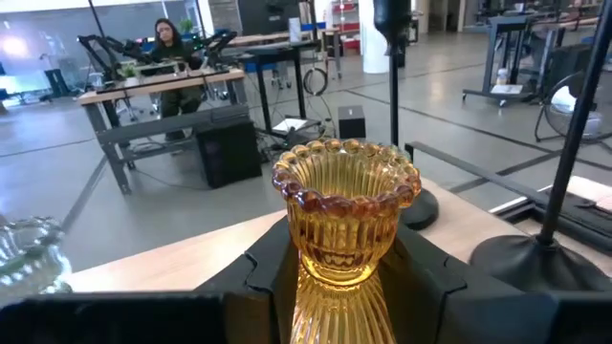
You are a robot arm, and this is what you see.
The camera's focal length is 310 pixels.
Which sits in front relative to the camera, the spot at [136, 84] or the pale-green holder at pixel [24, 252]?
pale-green holder at pixel [24, 252]

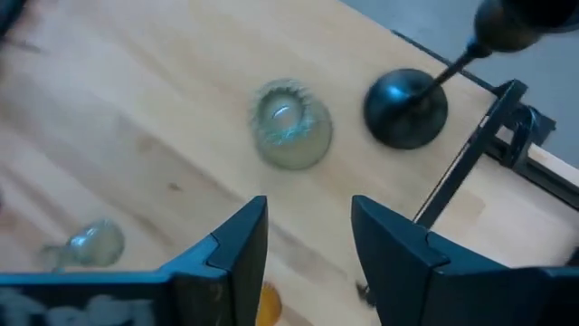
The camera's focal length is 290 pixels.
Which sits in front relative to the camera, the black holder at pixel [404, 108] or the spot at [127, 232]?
black holder at pixel [404, 108]

